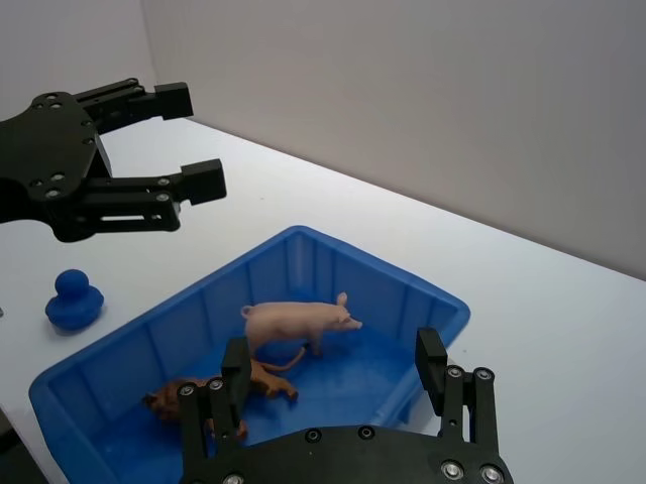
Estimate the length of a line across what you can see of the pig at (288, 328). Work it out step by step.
Real size ≈ 8.7 cm
Endpoints: (246, 334), (354, 320)
Apparent size = √((354 - 246)² + (334 - 320)²) = 109 px
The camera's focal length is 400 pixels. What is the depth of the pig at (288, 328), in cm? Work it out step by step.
Depth = focal length × real size / apparent size = 400 × 8.7 / 109 = 31.9 cm
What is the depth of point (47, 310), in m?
0.348
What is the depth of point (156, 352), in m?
0.292
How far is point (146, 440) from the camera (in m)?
0.273
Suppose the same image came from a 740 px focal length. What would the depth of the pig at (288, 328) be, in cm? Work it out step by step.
Depth = focal length × real size / apparent size = 740 × 8.7 / 109 = 59.1 cm
